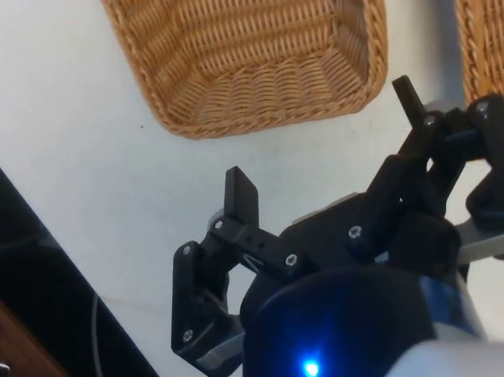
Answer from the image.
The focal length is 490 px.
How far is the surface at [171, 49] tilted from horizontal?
68°
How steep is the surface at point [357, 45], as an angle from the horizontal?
65°
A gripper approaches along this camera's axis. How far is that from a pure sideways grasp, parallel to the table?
51°
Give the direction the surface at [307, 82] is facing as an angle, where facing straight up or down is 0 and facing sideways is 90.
69°
